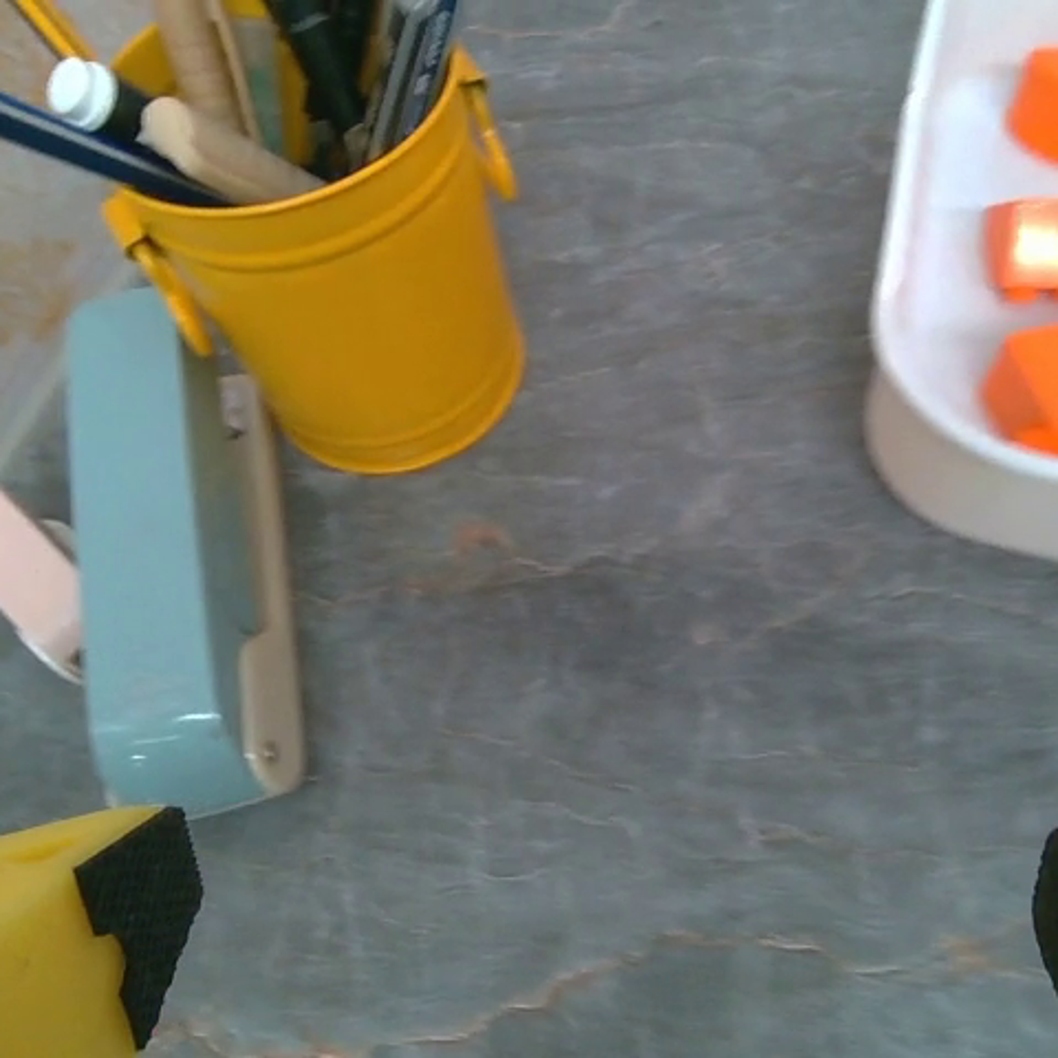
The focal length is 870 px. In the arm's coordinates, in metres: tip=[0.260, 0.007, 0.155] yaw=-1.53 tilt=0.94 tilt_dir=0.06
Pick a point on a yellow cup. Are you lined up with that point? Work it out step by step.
Yellow cup: at (364, 287)
Spot straight below the gripper: (643, 932)
Gap right in the picture ≈ -0.066 m
Gap up in the picture ≈ 0.147 m
Picture right, in the arm's axes = (cos(yaw), sin(yaw)) = (cos(-1.53), sin(-1.53)) = (0.041, -0.999)
Picture up, in the arm's axes = (-sin(yaw), cos(yaw)) = (0.999, 0.041)
Move = gap right × picture right + gap up × picture up = -0.066 × (0.041, -0.999) + 0.147 × (0.999, 0.041) = (0.144, 0.072) m
Target = tip + move = (0.260, 0.007) + (0.144, 0.072) = (0.404, 0.079) m
Length of the move = √(0.144² + 0.072²) = 0.161 m
Lined up (within 0.02 m)? 0.161 ≥ 0.02, so no
